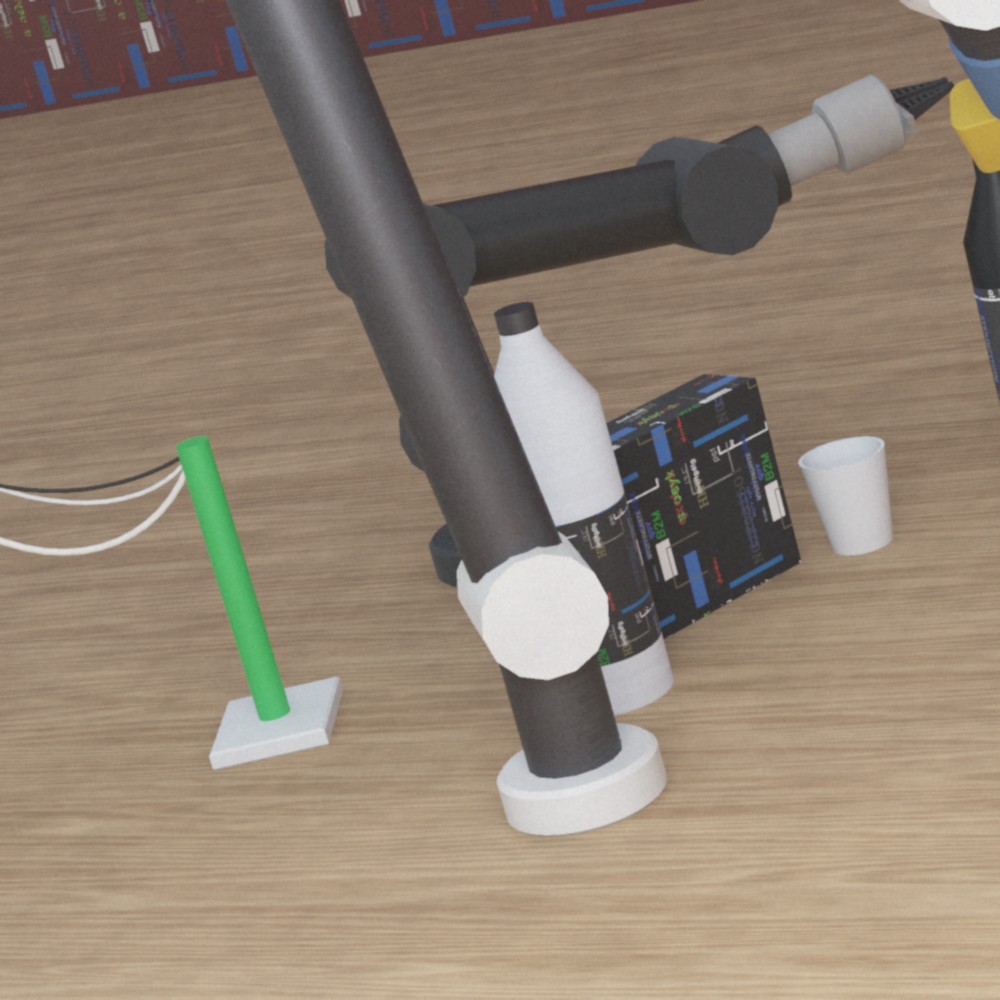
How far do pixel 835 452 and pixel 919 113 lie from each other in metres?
0.410

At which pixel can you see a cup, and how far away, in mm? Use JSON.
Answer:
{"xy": [851, 493], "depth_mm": 2652}

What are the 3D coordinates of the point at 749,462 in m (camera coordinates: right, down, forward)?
(0.199, -0.030, 2.649)

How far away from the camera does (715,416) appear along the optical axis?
2.622 metres

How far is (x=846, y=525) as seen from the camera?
2666mm

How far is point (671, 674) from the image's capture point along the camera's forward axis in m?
2.515

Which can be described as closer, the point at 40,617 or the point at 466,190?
the point at 40,617

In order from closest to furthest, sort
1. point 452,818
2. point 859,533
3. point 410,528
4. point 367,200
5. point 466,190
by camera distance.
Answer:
point 367,200, point 452,818, point 859,533, point 410,528, point 466,190

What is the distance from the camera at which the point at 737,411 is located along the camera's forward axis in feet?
8.650

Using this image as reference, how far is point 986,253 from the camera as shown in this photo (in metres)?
2.735

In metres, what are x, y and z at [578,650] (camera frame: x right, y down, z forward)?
(0.053, 0.102, 2.261)

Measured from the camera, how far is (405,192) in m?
2.185

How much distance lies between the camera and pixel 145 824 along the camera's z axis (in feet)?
8.283

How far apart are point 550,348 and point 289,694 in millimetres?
410

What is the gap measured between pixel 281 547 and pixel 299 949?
91.0cm

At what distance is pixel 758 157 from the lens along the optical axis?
2.916 metres

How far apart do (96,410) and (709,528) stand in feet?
4.336
